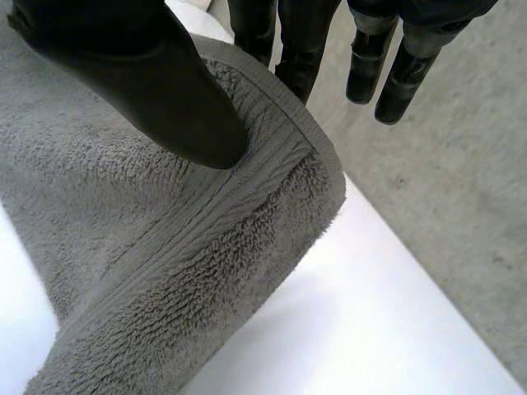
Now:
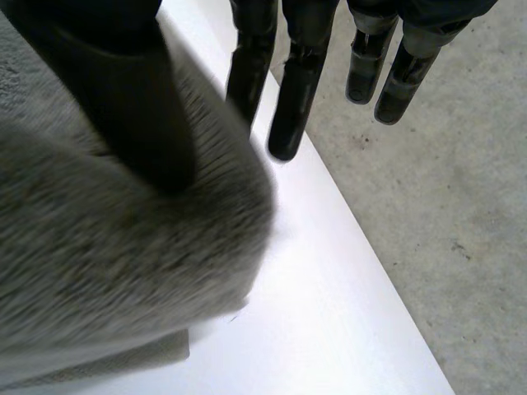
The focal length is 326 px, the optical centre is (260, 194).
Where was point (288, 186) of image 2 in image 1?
[336, 232]
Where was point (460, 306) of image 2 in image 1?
[513, 312]
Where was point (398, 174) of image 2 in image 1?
[432, 204]
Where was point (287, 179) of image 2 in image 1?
[335, 227]
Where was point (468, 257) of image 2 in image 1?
[509, 268]
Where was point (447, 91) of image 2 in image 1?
[458, 132]
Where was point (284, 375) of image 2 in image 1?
[340, 359]
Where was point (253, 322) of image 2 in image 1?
[315, 327]
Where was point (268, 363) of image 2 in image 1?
[327, 351]
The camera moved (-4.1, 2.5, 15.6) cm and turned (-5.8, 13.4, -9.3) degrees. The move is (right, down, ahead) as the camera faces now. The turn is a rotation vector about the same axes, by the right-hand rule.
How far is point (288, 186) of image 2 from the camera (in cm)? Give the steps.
Match in image 1: (336, 232)
Lens distortion: small
Corrected for the turn = (336, 232) rotated by (5.8, -13.4, 9.3) degrees = (254, 204)
Shift in x = 254 - 288 = -34 px
Pixels from centre = 254 - 260 = -6 px
Depth = (focal length * move right - pixels from centre * move ahead) / shift = (326 * (-4.1) - (-6) * 15.6) / (-34) = (-1336.6 - (-93.6)) / (-34) = -1243 / (-34) = 36.6 cm
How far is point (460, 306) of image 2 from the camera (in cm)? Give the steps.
Match in image 1: (513, 312)
Lens distortion: small
Corrected for the turn = (513, 312) rotated by (5.8, -13.4, 9.3) degrees = (387, 291)
Shift in x = 387 - 460 = -73 px
Pixels from centre = 387 - 260 = 127 px
Depth = (focal length * move right - pixels from centre * move ahead) / shift = (326 * (-4.1) - 127 * 15.6) / (-73) = (-1336.6 - 1981.2) / (-73) = -3317.8 / (-73) = 45.4 cm
